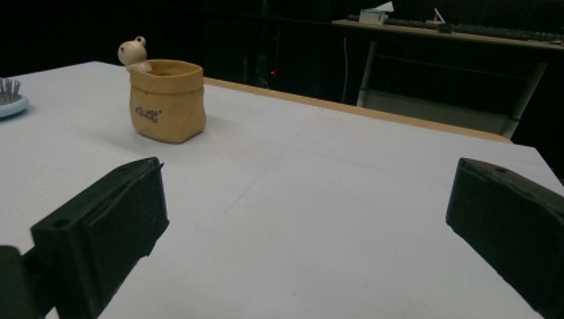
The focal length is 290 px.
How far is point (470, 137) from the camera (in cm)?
39.2
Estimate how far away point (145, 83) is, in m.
0.293
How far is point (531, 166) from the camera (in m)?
0.329
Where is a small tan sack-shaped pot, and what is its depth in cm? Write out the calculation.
Location: (166, 112)
Edge pixels: (129, 101), (202, 101)
Size in pixels = 202 - 129 = 73 px
Real size ≈ 8.0 cm
Distance = focal length × real size / size in pixels = 290 × 8.0 / 73 = 31.8 cm
